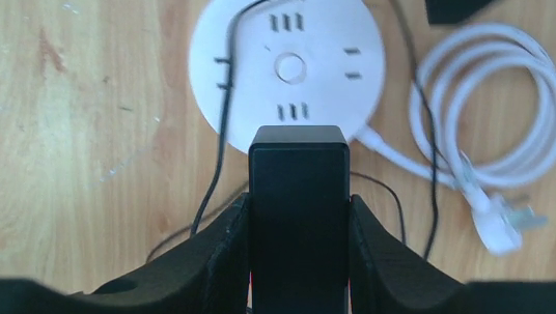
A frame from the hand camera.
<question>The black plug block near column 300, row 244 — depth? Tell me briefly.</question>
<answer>Looks like 13.4 centimeters.</answer>
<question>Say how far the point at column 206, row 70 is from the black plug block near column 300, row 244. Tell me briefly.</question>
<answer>Around 12.2 centimeters, point to point.</answer>
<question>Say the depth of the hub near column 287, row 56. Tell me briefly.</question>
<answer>Its depth is about 22.7 centimeters.</answer>
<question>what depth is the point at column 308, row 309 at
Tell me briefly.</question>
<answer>13.9 centimeters or so.</answer>
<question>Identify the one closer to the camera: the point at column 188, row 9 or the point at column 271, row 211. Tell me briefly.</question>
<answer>The point at column 271, row 211, it seems.</answer>
